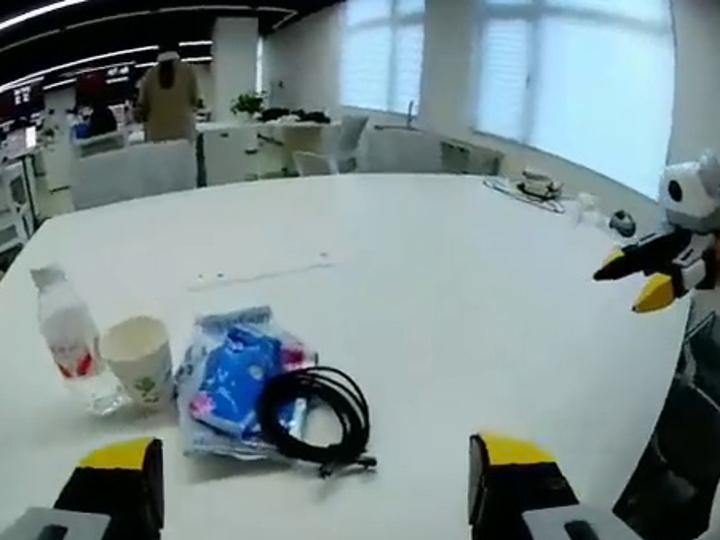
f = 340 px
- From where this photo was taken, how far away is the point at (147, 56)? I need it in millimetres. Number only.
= 3874
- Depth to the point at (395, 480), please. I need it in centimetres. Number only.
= 26.2
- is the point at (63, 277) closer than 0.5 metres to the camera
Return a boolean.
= True
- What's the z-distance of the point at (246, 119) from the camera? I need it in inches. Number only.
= 130.5
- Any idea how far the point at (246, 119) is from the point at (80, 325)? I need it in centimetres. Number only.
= 367.8
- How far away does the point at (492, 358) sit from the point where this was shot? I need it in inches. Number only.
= 16.8
